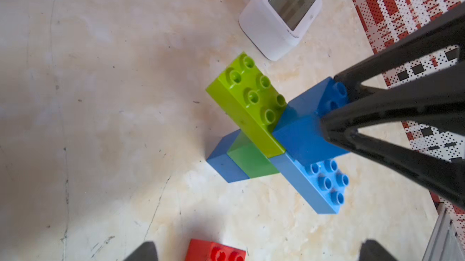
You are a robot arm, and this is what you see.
Assuming identical actual sizes, which would cover more pixels: the white clock or the green brick seen at 244,92? the green brick
Which of the white clock or the green brick seen at 244,92 would a wiper moving downward from the image's top border reach sooner? the white clock
To make the green brick seen at 244,92 as far from the camera as the white clock, which way would the green brick seen at 244,92 need to move, away from the camera or toward the camera? away from the camera
